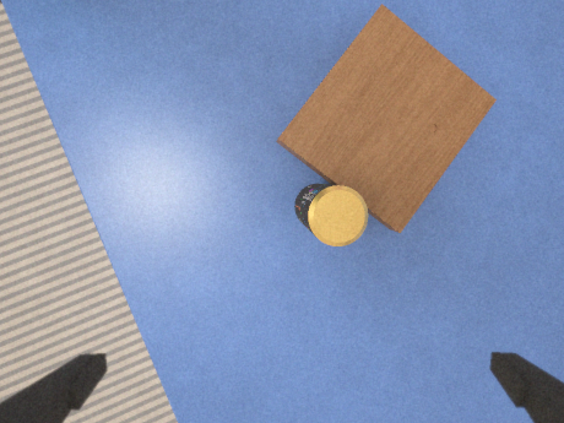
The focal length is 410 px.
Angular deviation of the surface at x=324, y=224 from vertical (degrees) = 90°
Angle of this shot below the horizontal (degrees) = 84°
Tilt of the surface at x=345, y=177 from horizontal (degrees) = 0°
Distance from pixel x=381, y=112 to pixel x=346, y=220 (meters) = 0.16 m
